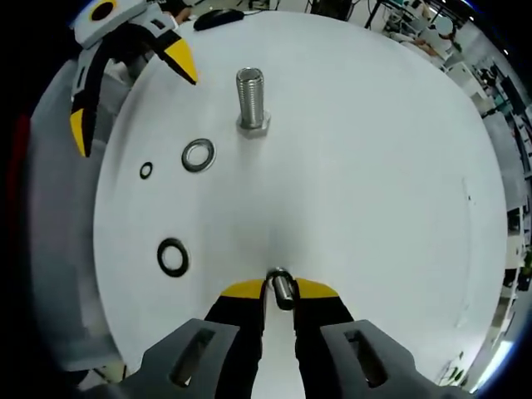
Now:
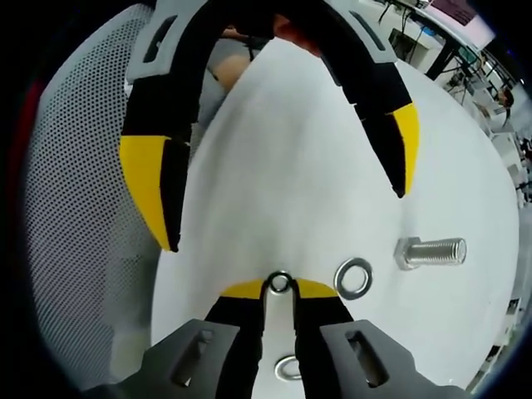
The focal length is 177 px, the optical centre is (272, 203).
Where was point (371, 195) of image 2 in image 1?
[213, 98]
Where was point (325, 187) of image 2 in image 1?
[178, 107]
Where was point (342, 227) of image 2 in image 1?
[189, 124]
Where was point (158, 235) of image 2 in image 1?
[80, 144]
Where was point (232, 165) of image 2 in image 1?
[130, 122]
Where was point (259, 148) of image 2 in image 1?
[144, 107]
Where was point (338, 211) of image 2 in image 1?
[186, 116]
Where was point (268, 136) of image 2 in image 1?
[149, 99]
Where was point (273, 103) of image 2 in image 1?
[154, 81]
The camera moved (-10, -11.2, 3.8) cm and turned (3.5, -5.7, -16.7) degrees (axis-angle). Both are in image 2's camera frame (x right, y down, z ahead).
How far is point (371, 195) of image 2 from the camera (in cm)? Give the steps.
Same point in image 1: (213, 98)
Lens distortion: too large to triangulate
Depth ≈ 13.7 cm
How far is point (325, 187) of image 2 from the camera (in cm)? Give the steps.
Same point in image 1: (178, 107)
Lens distortion: too large to triangulate
Depth ≈ 13.9 cm
